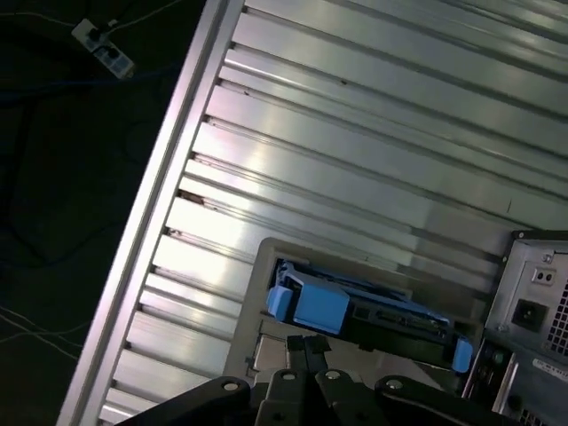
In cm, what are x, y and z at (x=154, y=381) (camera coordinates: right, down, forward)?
(-12.6, 16.3, 34.7)

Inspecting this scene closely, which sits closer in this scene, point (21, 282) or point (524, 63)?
point (524, 63)

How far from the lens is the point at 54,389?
1.16 metres

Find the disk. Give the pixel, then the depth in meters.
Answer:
[373,312], 0.196 meters

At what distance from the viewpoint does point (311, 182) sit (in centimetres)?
35.6

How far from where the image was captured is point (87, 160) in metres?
1.17

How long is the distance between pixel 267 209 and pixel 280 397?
26.4cm

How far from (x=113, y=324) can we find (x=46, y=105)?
1.13 meters

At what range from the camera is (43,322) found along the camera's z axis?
3.799ft

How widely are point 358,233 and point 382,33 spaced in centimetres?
21.0

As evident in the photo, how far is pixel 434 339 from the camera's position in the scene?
7.69 inches

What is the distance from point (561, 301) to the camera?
28.7cm

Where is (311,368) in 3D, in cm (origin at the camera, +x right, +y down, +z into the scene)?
(1.1, 5.7, 13.1)

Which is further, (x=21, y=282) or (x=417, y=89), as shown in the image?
(x=21, y=282)

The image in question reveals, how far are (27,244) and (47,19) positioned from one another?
2.518 ft

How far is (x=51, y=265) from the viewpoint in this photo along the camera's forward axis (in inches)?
45.62

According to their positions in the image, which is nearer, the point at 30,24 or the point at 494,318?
the point at 494,318

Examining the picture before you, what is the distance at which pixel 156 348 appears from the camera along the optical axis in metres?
0.35
